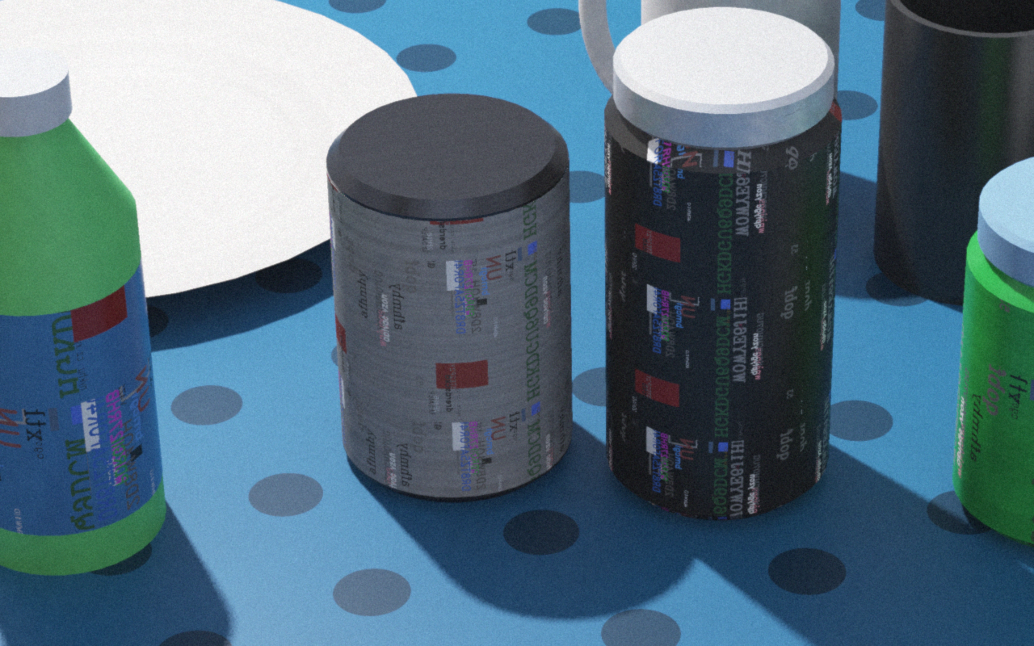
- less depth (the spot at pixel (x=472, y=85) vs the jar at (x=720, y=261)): The jar at (x=720, y=261).
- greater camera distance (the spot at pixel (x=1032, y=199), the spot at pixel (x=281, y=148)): The spot at pixel (x=281, y=148).
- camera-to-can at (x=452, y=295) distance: 959 millimeters.
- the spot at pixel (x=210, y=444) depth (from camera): 1035 millimeters.
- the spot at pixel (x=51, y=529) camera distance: 968 millimeters.
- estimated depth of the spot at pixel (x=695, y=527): 992 millimeters.
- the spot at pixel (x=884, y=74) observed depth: 1082 millimeters.
